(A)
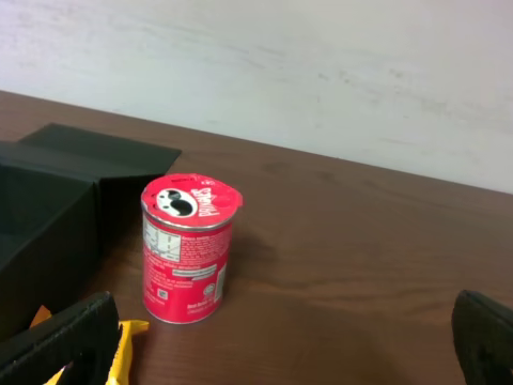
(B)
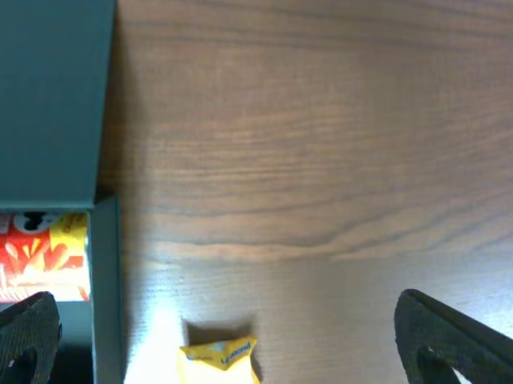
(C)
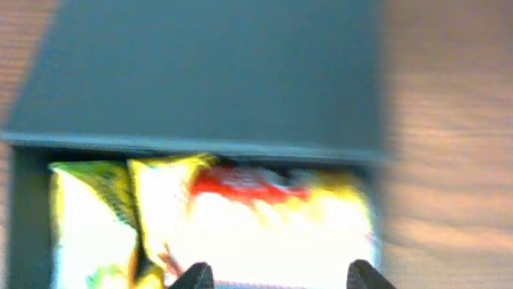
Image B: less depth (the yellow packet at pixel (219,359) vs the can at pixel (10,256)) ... The can
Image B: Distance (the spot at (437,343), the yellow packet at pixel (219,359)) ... 10 in
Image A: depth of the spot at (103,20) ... 22 in
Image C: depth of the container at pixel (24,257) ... 8 in
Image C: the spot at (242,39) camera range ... 8 in
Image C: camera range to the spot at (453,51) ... 10 in
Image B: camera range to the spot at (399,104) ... 13 in
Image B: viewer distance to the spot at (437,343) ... 3 in
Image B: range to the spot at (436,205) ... 14 in
